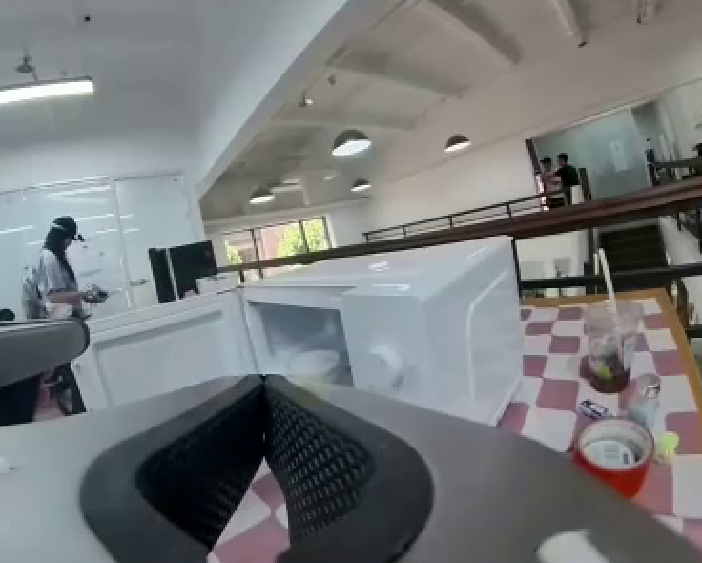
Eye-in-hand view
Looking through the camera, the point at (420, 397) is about 0.284 m away.
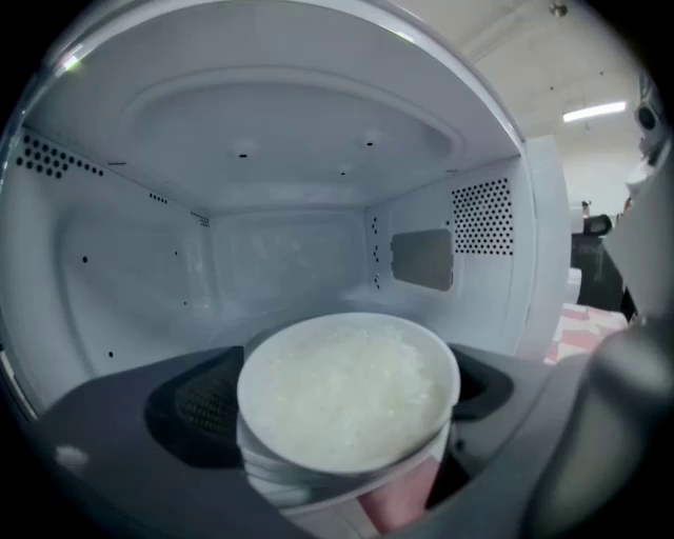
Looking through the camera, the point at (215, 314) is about 0.203 m away.
